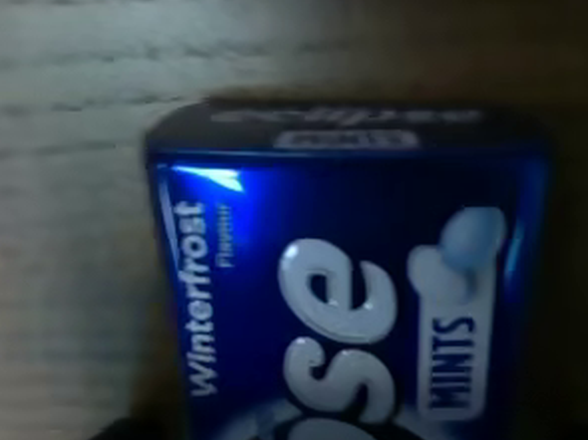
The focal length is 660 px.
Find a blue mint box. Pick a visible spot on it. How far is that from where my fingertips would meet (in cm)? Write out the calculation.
Where the fingertips would meet: pixel (366, 421), depth ≈ 9.9 cm
Blue mint box: pixel (349, 214), depth ≈ 6.0 cm
Ahead = object depth - fingertip depth = 6.0 - 9.9 = -3.9 cm
Right of the fingertips ≈ -0.2 cm
Down from the fingertips ≈ -3.1 cm
Distance = sqrt(ahead^2 + right^2 + down^2) = sqrt((-3.9)^2 + (-0.2)^2 + (-3.1)^2) = 5.0 cm
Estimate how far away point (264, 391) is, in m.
0.066
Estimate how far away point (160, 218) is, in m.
0.062
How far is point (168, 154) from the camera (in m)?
0.060
